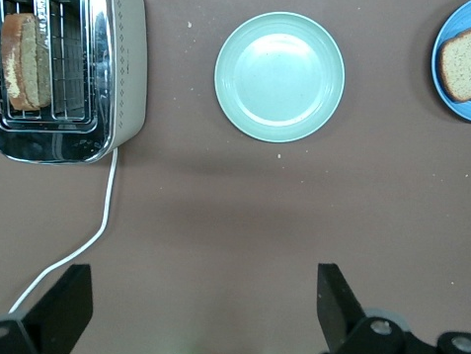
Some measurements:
**Question:** to reach the toaster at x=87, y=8 the gripper should move how much each direction in its frame
I need it in inches. Round it.
**Answer:** 6 inches left, 7 inches up, 11 inches forward

